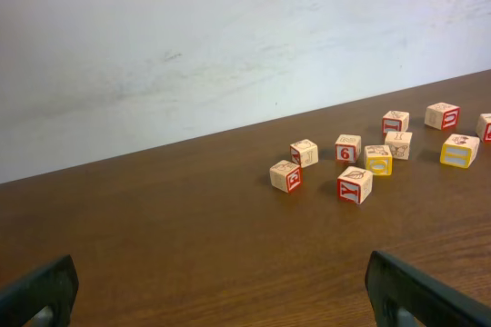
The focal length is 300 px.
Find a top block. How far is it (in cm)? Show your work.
Location: (442, 113)
Endpoints: (439, 128), (445, 102)
Apparent span = √((445 - 439)² + (128 - 102)²) = 27 px
Real span ≈ 4.2 cm
Distance from the camera = focal length · real span / apparent span = 300 · 4.2 / 27 = 46.7 cm
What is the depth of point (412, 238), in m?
0.30
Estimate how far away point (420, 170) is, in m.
0.39
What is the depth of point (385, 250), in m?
0.29
